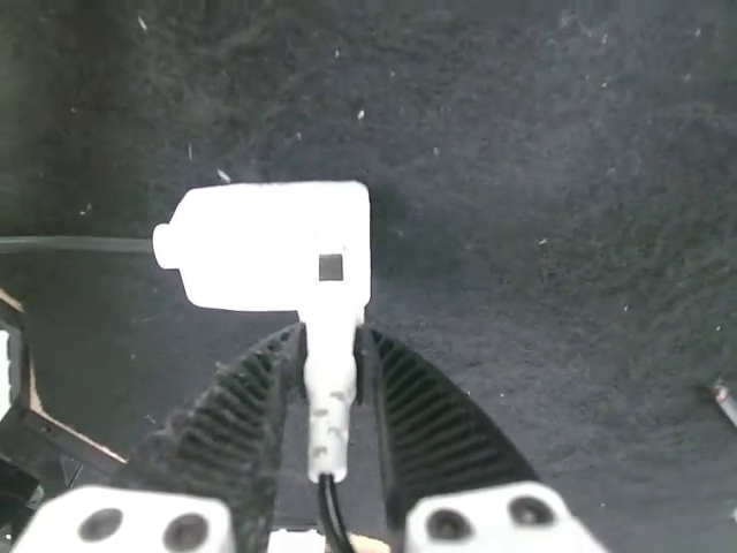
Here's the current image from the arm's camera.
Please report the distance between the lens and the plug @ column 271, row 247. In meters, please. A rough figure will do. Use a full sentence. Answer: The plug @ column 271, row 247 has a depth from the camera of 0.13m.
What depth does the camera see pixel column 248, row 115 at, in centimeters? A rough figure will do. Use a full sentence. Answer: In this image, the depth of pixel column 248, row 115 is roughly 12cm.
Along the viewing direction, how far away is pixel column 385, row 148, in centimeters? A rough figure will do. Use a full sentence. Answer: The distance between the lens and pixel column 385, row 148 is 12cm.
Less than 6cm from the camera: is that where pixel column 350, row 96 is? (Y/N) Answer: N
